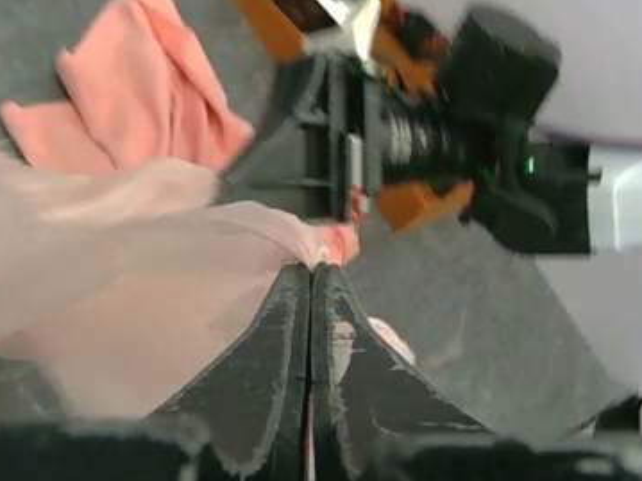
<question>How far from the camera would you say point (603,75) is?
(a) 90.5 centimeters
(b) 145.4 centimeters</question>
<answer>a</answer>
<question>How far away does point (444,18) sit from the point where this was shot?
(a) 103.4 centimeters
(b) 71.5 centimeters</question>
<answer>a</answer>
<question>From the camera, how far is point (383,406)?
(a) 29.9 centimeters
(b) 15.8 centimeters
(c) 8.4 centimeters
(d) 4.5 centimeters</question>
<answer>c</answer>
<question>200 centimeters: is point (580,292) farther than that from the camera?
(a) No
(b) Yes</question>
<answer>a</answer>
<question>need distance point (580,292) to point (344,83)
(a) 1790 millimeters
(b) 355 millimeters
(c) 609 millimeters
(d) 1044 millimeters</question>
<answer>c</answer>
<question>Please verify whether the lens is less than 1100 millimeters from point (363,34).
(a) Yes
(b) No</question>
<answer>a</answer>
